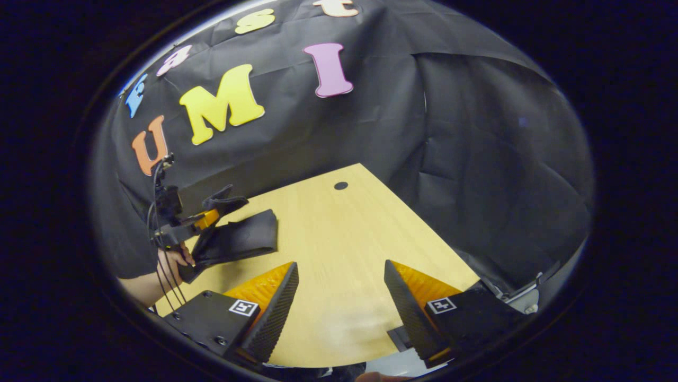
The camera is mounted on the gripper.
Estimate how far the table seen at column 344, row 254 lies from the jeans seen at column 238, row 241 in the physical scene.
I get 30.6 cm.
Estimate how far the spot at pixel column 387, row 89 lies from the spot at pixel column 433, row 100 in the physical scene.
I get 20.3 cm.
Estimate how far the spot at pixel column 308, row 244 lies from the spot at pixel column 280, row 208 in the physical scene.
I get 23.9 cm.
Estimate how far the spot at pixel column 255, row 76 lies from the spot at pixel column 383, row 215 in the physical scene.
I get 72.8 cm.
Tell me the distance from the camera to the table seen at column 344, row 254.
37.3 cm from the camera.
Nearer to camera: the jeans seen at column 238, row 241, or the spot at pixel column 411, row 139?
The jeans seen at column 238, row 241 sit closer.
